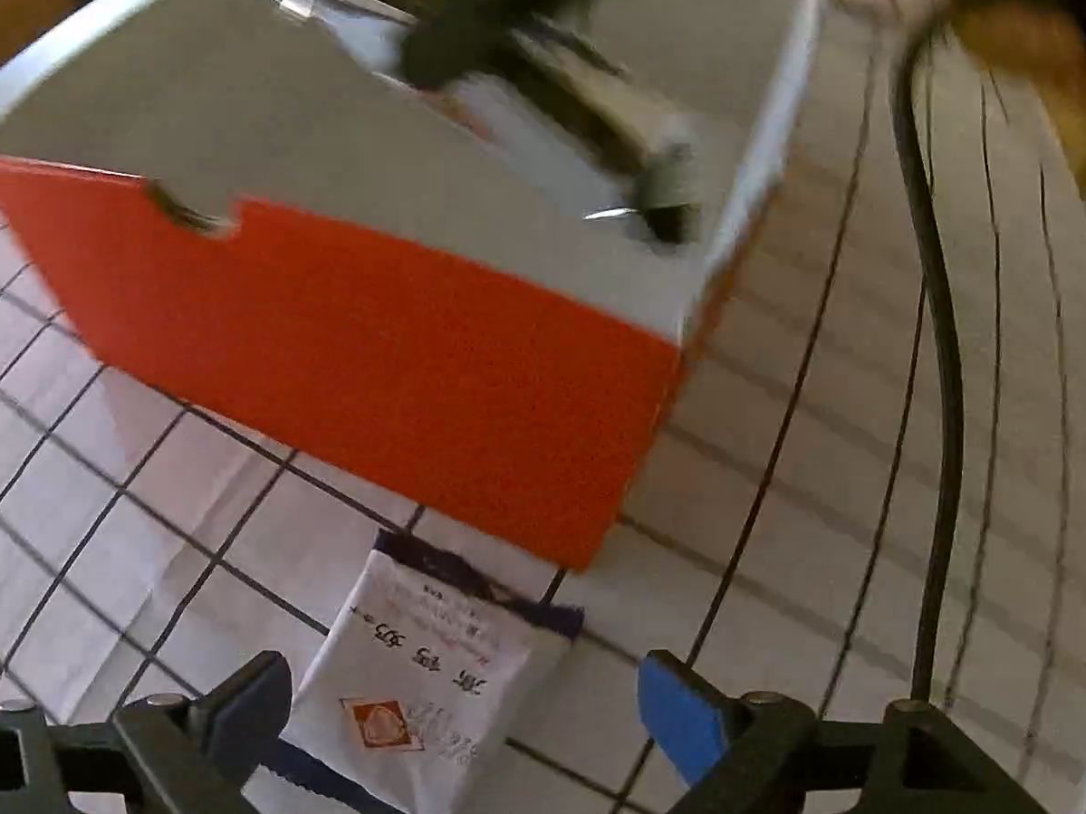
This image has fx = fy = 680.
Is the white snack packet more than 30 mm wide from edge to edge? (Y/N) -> Y
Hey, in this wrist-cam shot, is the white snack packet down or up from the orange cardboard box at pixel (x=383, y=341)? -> Down
